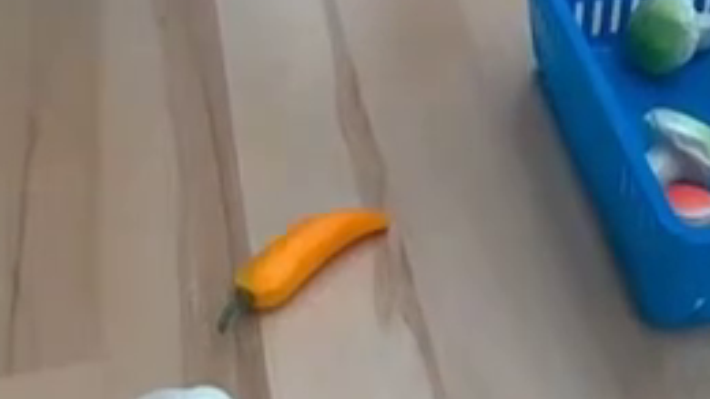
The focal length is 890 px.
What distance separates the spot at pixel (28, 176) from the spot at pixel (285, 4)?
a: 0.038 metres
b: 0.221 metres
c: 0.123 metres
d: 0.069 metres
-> c
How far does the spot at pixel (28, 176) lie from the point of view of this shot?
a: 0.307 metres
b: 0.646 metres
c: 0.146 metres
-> a
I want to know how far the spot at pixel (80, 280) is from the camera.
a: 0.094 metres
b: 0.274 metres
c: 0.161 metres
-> b
